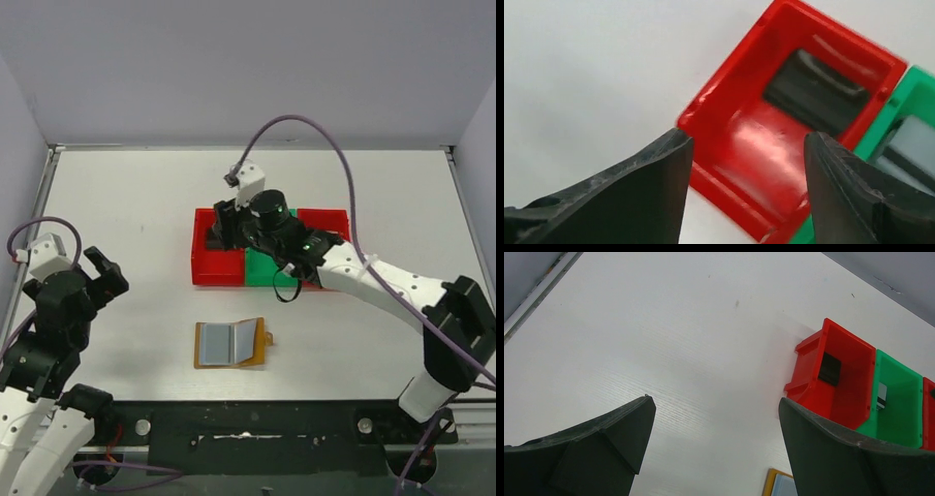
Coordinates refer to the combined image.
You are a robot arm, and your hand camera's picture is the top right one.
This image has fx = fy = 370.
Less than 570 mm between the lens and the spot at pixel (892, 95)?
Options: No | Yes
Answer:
Yes
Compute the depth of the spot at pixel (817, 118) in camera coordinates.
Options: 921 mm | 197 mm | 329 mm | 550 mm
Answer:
329 mm
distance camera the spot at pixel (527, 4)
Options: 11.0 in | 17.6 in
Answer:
17.6 in
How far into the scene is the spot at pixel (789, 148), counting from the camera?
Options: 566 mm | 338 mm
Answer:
338 mm
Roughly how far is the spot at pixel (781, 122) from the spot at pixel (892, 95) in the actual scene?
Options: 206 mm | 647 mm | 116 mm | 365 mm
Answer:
116 mm
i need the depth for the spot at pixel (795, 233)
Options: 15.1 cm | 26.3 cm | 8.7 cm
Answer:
26.3 cm
